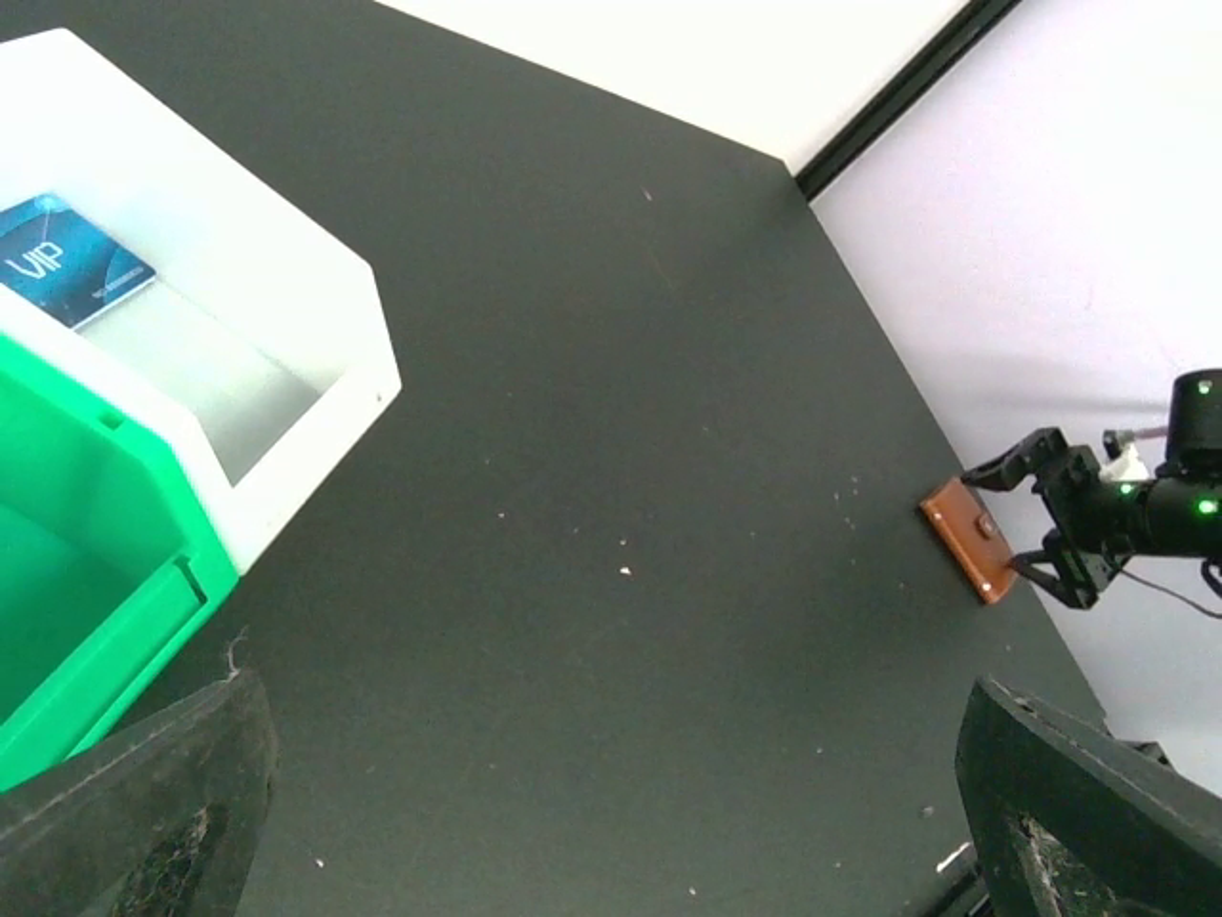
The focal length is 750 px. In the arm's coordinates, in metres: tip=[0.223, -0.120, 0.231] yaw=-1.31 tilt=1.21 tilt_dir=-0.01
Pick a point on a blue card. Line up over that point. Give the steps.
Blue card: at (62, 262)
Spot straight below the gripper: below the picture
Error right in the picture: about -0.138 m
Error up in the picture: about 0.218 m
Picture right, in the arm's axes = (cos(yaw), sin(yaw)) = (cos(-1.31), sin(-1.31)) = (0.258, -0.966)
Picture up, in the arm's axes = (-sin(yaw), cos(yaw)) = (0.966, 0.258)
Move = error right * picture right + error up * picture up = -0.138 * (0.258, -0.966) + 0.218 * (0.966, 0.258) = (0.175, 0.190) m
New position = tip + move = (0.223, -0.120) + (0.175, 0.190) = (0.398, 0.070) m
Distance to move = sqrt(0.175^2 + 0.190^2) = 0.258 m
Lined up already (within 0.02 m)? 0.258 >= 0.02, so no
